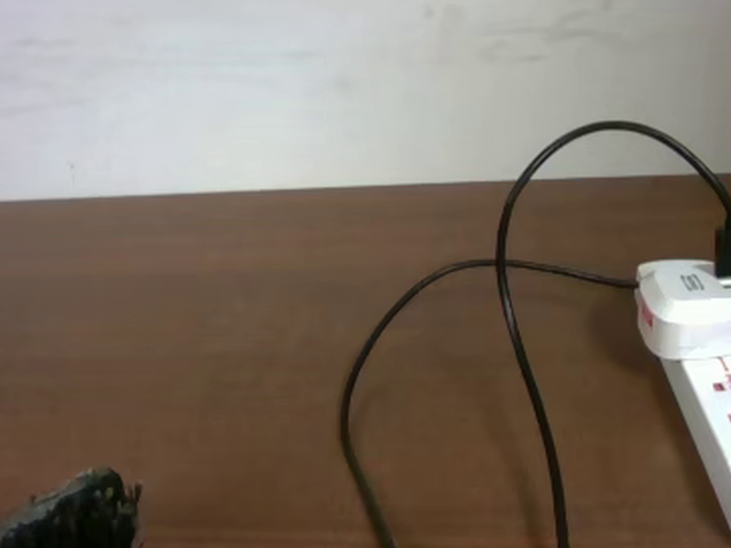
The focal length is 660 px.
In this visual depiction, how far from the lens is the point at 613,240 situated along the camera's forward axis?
0.494 m

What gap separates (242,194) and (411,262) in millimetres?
219

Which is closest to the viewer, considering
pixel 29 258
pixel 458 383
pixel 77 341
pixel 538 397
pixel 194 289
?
pixel 538 397

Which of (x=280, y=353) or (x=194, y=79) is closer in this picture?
(x=280, y=353)

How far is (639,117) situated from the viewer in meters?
0.569

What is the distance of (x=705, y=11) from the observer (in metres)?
0.517

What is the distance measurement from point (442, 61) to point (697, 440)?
1.269 ft

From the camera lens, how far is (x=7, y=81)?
2.028 ft

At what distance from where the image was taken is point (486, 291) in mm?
453

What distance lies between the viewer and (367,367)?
395 millimetres

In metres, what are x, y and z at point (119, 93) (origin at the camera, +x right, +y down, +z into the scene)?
(-0.216, -0.161, 0.612)

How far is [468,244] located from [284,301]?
0.150 m

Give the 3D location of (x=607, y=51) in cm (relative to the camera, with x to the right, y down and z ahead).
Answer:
(21.0, -19.3, 54.3)

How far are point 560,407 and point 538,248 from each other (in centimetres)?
18.0

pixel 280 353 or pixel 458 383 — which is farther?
pixel 280 353

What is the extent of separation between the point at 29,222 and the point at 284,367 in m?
0.355

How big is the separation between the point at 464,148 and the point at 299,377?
30.3cm

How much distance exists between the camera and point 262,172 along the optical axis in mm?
636

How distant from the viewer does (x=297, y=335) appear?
17.03 inches

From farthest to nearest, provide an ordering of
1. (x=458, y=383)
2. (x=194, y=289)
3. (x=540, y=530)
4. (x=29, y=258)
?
(x=29, y=258) → (x=194, y=289) → (x=458, y=383) → (x=540, y=530)

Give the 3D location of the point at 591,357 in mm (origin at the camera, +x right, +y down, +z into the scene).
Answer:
(135, 50, 378)

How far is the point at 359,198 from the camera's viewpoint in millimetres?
608

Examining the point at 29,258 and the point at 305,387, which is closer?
the point at 305,387
